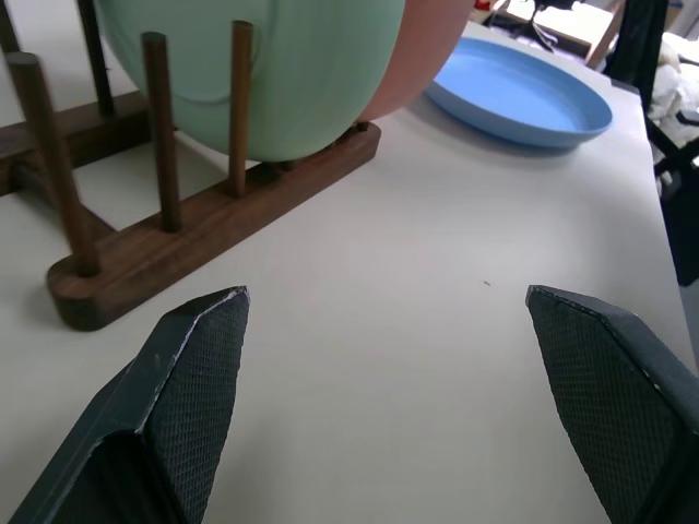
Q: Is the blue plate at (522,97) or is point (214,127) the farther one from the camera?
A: The blue plate at (522,97)
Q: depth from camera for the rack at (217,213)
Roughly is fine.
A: About 19 cm
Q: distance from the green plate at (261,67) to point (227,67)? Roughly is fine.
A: About 2 cm
